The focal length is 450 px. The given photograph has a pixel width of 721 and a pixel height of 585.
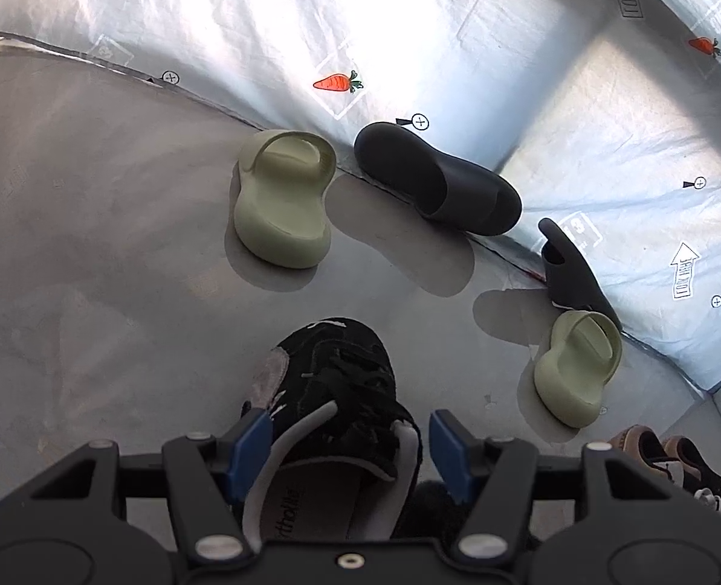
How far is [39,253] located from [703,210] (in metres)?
0.96

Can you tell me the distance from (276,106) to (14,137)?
39.2cm

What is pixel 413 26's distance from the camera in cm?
56.2

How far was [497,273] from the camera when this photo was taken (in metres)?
0.67

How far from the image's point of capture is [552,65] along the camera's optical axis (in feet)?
1.85

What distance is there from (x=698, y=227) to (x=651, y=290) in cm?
16.1

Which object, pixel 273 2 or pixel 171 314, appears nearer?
pixel 171 314

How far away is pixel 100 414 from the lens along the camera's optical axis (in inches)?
8.98

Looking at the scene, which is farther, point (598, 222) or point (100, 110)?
point (598, 222)

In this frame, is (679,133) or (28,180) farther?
(679,133)

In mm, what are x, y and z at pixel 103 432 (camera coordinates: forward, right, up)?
(220, -147, -79)

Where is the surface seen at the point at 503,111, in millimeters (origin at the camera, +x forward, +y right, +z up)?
(619, 214, 272)

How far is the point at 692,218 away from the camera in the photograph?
2.187 ft

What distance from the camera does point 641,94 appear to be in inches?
22.07

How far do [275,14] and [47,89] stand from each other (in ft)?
1.13

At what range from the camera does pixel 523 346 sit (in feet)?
1.76

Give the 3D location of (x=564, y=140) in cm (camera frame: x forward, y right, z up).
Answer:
(63.1, 31.8, 24.0)

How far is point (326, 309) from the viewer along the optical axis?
40.3cm

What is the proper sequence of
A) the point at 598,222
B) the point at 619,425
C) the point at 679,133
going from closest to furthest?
the point at 619,425 < the point at 679,133 < the point at 598,222

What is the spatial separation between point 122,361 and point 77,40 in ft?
2.02

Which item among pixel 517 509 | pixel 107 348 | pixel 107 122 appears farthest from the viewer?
pixel 107 122

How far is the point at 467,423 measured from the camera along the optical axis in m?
0.38

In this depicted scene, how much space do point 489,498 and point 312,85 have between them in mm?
670
